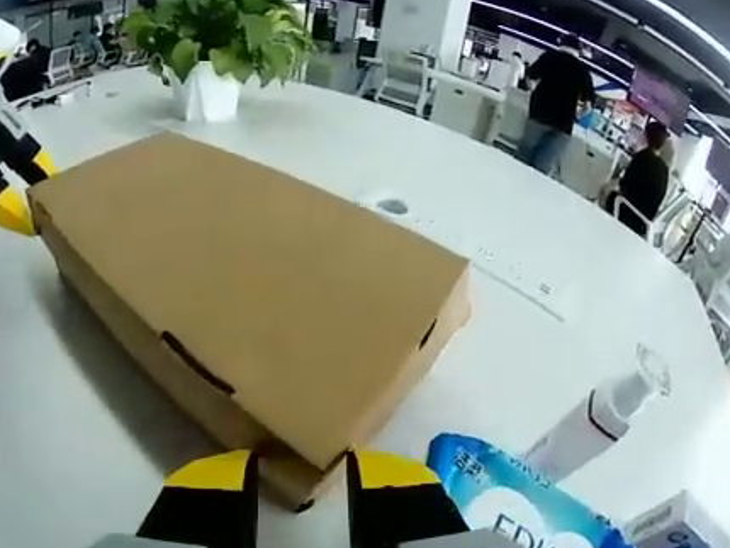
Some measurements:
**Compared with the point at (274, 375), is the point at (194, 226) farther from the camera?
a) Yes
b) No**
a

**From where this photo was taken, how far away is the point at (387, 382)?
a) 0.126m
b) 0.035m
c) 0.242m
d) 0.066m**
a

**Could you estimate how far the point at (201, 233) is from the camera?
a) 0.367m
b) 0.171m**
b

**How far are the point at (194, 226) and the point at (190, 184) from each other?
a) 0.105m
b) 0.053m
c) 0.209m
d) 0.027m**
b

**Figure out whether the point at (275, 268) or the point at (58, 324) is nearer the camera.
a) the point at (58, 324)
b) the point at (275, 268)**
b

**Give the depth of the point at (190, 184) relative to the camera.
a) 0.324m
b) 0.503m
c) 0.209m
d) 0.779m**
c

